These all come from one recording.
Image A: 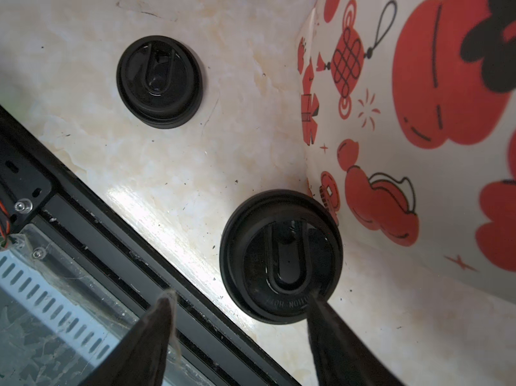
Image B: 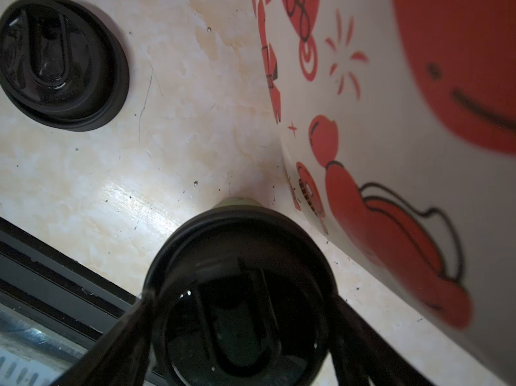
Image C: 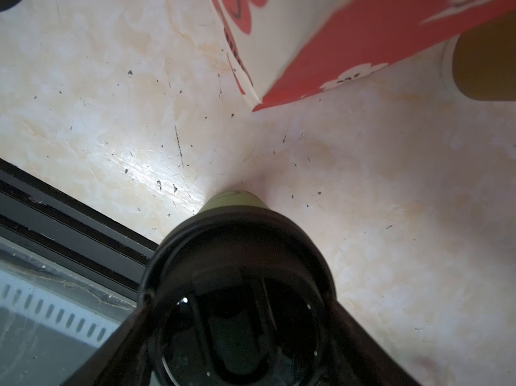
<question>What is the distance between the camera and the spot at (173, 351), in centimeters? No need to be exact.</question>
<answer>8</answer>
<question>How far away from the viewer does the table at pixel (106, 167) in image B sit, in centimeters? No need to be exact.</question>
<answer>18</answer>
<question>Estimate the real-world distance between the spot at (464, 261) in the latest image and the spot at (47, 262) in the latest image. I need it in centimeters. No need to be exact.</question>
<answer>42</answer>
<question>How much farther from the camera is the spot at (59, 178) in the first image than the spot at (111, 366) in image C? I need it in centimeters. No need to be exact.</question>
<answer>16</answer>
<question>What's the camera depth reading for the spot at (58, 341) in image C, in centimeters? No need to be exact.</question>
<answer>22</answer>
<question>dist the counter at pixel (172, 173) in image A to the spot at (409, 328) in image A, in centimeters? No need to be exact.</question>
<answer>35</answer>
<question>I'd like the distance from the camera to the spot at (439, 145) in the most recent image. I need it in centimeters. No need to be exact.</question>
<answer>22</answer>
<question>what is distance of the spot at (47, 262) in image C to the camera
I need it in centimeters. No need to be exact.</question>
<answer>19</answer>
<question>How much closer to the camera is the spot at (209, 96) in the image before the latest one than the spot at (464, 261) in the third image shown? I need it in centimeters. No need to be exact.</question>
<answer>7</answer>
